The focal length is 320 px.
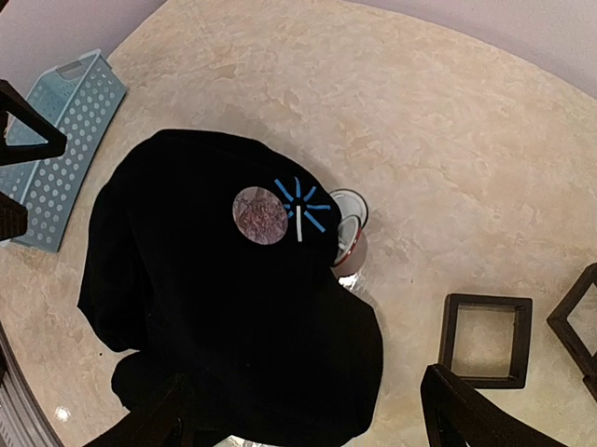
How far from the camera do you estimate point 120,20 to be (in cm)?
49.9

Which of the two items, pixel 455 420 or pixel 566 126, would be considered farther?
pixel 566 126

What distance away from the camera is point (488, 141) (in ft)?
0.853

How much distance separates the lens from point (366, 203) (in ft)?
0.877

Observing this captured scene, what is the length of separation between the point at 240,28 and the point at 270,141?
9.09 inches

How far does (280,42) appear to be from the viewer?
36.8 cm

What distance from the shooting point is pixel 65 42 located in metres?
0.429

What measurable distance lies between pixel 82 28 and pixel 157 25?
0.163 metres

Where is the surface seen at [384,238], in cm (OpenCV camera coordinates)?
(6.9, 1.3, 25.4)

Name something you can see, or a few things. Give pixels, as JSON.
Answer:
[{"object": "crumpled black garment", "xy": [205, 326]}]

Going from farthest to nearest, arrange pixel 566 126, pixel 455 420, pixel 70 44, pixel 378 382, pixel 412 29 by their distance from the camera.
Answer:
pixel 70 44, pixel 412 29, pixel 566 126, pixel 378 382, pixel 455 420

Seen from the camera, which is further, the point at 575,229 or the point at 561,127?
the point at 561,127

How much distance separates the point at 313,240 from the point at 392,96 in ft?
0.596

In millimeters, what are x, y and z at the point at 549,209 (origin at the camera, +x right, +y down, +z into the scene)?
(224, -12, 225)

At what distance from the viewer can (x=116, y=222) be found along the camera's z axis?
0.613ft

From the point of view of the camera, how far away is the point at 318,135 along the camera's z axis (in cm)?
30.2

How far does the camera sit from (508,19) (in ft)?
0.859

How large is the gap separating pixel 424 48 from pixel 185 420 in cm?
39.8
